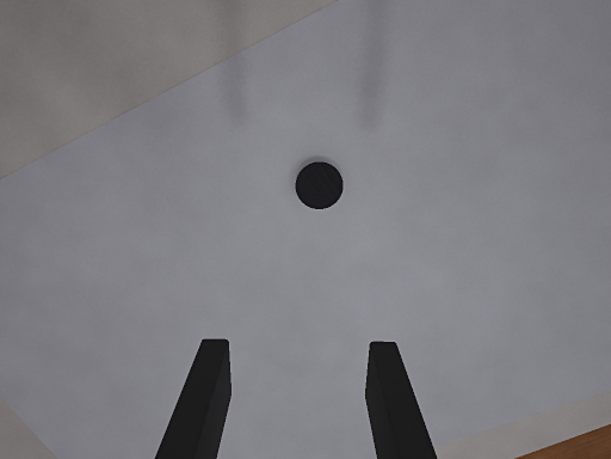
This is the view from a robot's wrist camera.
lateral/vertical alignment correction for the coin -> 8 mm right and 42 mm up.
Tell me the horizontal and vertical moves to align the end effector with the surface at column 308, row 129. -> Adjust 3 mm right and 64 mm up.
Operator question: is the surface at column 437, row 40 to the gripper's left in this view? Return a boolean. -> False
Move the end effector until it points at the surface at column 475, row 97 — how far in each direction, sideways and vertical? -> Just 66 mm right and 76 mm up.
Is the gripper going to be short of the coin even after moving 40 mm in the direction it points? Return a boolean. -> True
Guess how far the surface at column 475, row 97 is from the lens. -> Approximately 148 mm.
